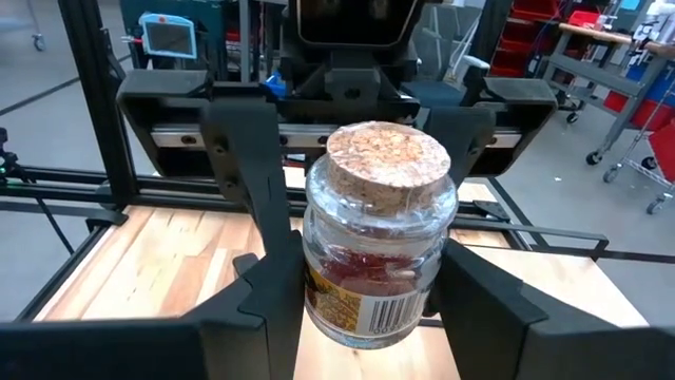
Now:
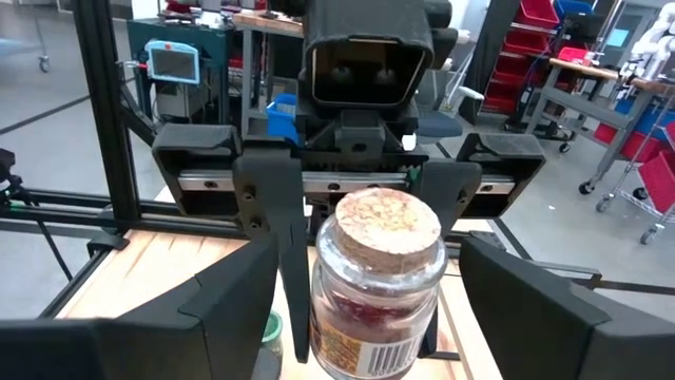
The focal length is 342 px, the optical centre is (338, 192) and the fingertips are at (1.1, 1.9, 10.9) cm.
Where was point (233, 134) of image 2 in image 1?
[209, 80]
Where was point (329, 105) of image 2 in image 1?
[318, 46]
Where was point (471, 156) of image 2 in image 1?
[475, 105]
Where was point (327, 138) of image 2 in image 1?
[316, 84]
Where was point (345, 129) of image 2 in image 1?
[335, 71]
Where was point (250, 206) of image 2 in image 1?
[223, 161]
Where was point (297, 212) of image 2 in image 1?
[275, 166]
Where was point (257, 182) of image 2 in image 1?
[229, 132]
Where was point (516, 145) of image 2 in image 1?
[524, 89]
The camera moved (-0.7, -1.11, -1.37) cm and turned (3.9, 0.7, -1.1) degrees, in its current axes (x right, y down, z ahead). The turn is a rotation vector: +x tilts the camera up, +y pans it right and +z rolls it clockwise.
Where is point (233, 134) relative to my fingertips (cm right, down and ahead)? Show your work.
In image 1: (209, 80)
Lens distortion: small
Without the rotation = (209, 80) rotated by (-3.9, -0.7, 1.1) degrees = (209, 102)
Shift in y = 102 − 134 = -32 px
Pixels from centre = 102 − 192 = -90 px
Depth = (focal length × move down − pixels from centre × move ahead) / shift = (342 × (-1.11) − (-90) × (-1.37)) / (-32) = (-379.62 − 123.3) / (-32) = -502.92 / (-32) = 15.7 cm
Right of the camera = (x − centre x) × depth / focal length = (233 − 338) × 15.7 / 342 = -4.8 cm
Down from the camera = (y − centre y) × depth / focal length = (134 − 192) × 15.7 / 342 = -2.7 cm
Offset = (right, down, depth) − fingertips = (-4.8, -2.7, 15.7) − (1.1, 1.9, 10.9) = (-5.9, -4.6, 4.8) cm
Between the fingers? no
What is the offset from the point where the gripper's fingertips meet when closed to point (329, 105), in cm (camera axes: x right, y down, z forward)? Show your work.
In image 1: (318, 46)
Lens distortion: small
Without the rotation = (318, 46) rotated by (-3.9, -0.7, 1.1) degrees = (317, 72)
Shift in y = 72 − 105 = -33 px
Pixels from centre = 72 − 192 = -120 px
Depth = (focal length × move down − pixels from centre × move ahead) / shift = (342 × (-1.11) − (-120) × (-1.37)) / (-33) = (-379.62 − 164.4) / (-33) = -544.02 / (-33) = 16.5 cm
Right of the camera = (x − centre x) × depth / focal length = (329 − 338) × 16.5 / 342 = -0.4 cm
Down from the camera = (y − centre y) × depth / focal length = (105 − 192) × 16.5 / 342 = -4.2 cm
Offset = (right, down, depth) − fingertips = (-0.4, -4.2, 16.5) − (1.1, 1.9, 10.9) = (-1.5, -6.1, 5.6) cm
Between the fingers? no
